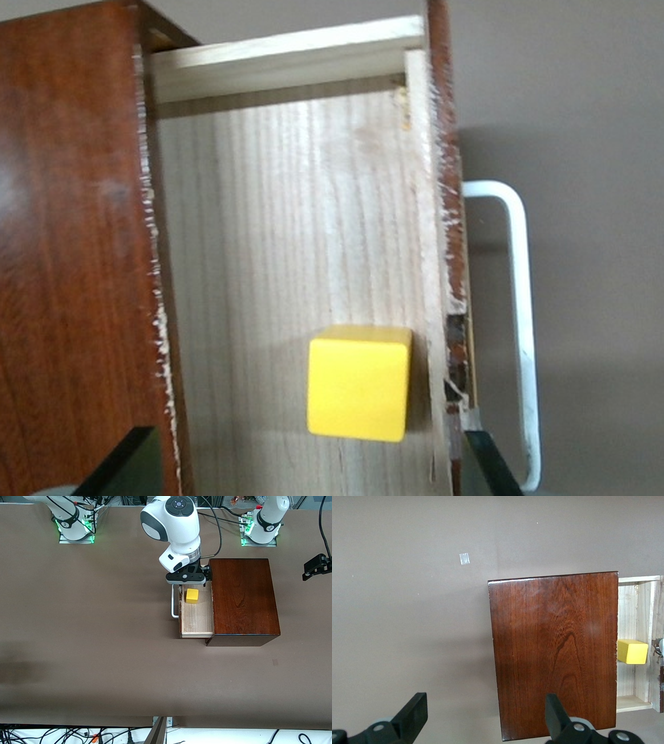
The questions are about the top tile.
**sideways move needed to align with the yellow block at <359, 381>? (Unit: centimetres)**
1.6 centimetres right

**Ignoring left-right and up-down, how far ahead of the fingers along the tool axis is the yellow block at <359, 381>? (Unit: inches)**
3.5 inches

